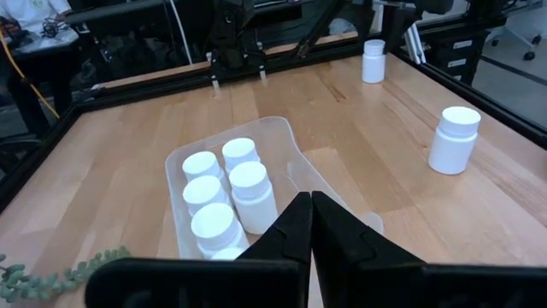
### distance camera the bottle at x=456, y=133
29.0 cm

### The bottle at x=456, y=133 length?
7.8 cm

